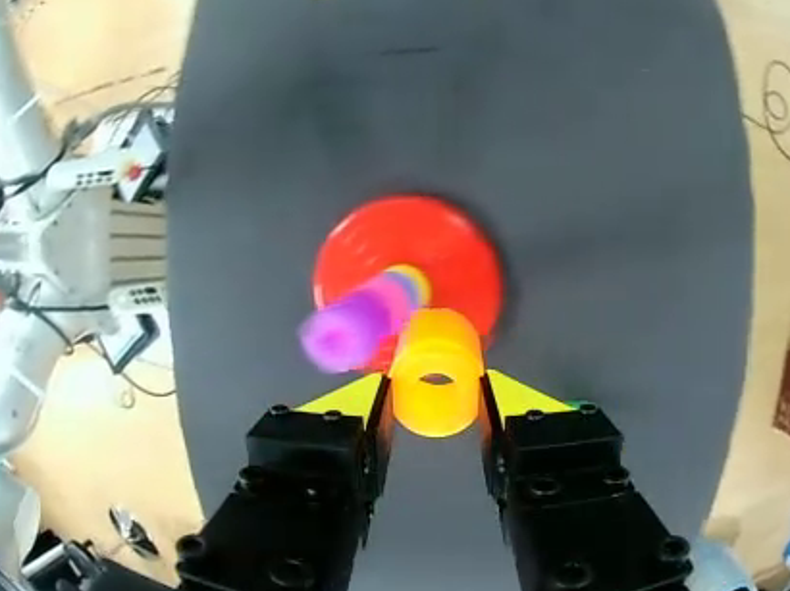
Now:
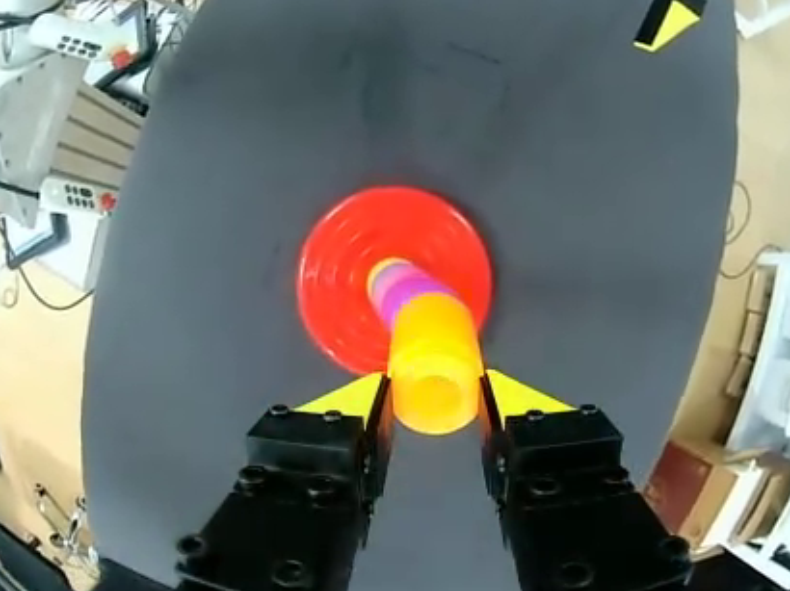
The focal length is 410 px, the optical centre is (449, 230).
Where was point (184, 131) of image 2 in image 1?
[196, 217]
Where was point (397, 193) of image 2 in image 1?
[377, 206]
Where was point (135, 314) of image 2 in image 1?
[209, 378]
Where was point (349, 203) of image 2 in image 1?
[342, 228]
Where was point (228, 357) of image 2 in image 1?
[291, 391]
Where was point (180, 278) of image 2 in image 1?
[233, 337]
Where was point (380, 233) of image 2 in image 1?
[375, 247]
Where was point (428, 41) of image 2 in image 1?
[365, 57]
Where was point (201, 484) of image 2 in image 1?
hidden
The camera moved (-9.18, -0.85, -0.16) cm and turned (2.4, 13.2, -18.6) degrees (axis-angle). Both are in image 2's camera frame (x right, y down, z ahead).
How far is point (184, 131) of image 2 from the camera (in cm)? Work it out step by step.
Match in image 1: (196, 217)
Lens distortion: too large to triangulate
Estimated depth ≈ 32.6 cm
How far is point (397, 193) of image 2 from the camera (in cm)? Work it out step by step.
Match in image 1: (377, 206)
Lens distortion: small
With the camera's turn undone = (377, 206) rotated by (-2.4, -13.2, 18.6) degrees = (285, 183)
Parallax in x = 285 - 397 = -112 px
Pixels from centre = 285 - 449 = -164 px
Depth = (focal length · move right - pixels from centre · move ahead) / parallax = (410 · (-9.18) - (-164) · (-0.16)) / (-112) = (-3763.8 - 26.24) / (-112) = -3790.04 / (-112) = 33.8 cm
